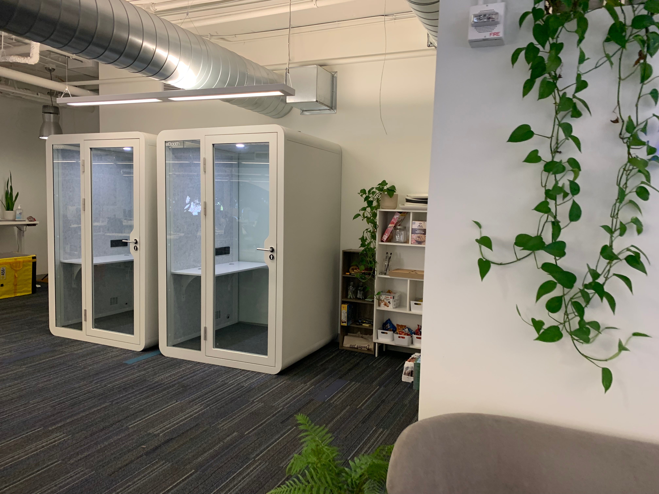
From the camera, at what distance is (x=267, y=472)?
8.44 ft

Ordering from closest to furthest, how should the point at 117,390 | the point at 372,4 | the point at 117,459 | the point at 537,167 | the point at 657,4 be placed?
the point at 657,4 → the point at 537,167 → the point at 117,459 → the point at 117,390 → the point at 372,4

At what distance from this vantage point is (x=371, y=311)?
16.3ft

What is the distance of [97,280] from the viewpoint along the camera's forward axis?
4.79 metres

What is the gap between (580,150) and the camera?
1.47m

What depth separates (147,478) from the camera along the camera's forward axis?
2.50 m

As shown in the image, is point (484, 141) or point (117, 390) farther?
point (117, 390)

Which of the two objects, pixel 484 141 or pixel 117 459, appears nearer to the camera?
pixel 484 141

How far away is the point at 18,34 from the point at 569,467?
11.1ft

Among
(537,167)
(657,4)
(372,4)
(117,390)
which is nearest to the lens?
(657,4)

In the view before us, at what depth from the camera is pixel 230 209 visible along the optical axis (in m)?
4.23

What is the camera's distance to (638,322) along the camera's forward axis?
1.49 metres

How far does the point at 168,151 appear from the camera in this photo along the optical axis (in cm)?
437

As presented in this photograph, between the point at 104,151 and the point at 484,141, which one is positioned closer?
the point at 484,141

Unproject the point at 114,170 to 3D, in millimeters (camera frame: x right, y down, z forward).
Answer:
(-2127, -755, 4668)

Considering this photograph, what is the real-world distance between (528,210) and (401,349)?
3376 millimetres

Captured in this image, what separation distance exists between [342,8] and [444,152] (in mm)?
3324

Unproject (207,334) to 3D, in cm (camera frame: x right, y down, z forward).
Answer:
(-110, 79, 427)

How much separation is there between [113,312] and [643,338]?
4.59 meters

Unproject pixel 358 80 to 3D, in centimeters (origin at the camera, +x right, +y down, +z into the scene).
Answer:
(30, -174, 491)

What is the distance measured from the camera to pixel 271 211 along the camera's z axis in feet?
13.1

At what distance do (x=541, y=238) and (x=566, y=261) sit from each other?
13 centimetres

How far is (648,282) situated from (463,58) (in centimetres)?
94
